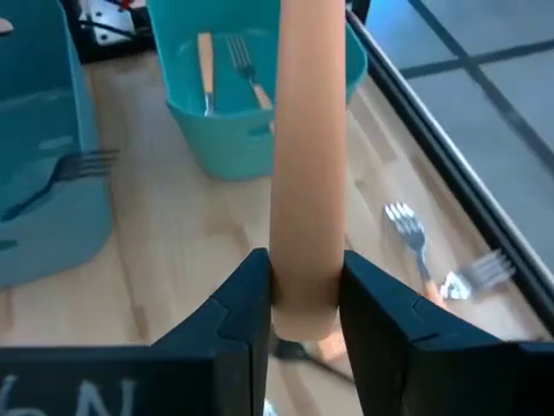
- What's the distance from my viewpoint to the orange-handled fork located at (307, 151)?
A: 0.09 metres B: 0.87 metres C: 0.20 metres D: 0.41 metres
- A
- What's the distance from my viewpoint to point (503, 90)?
A: 1.73 metres B: 1.11 metres C: 2.71 metres
- A
- What's the distance from my viewpoint to point (447, 386)?
A: 0.10 metres B: 0.05 metres C: 0.17 metres D: 0.30 metres
- B
- What's the distance from my viewpoint to point (339, 184)?
A: 0.14 metres B: 0.21 metres C: 0.10 metres
- C
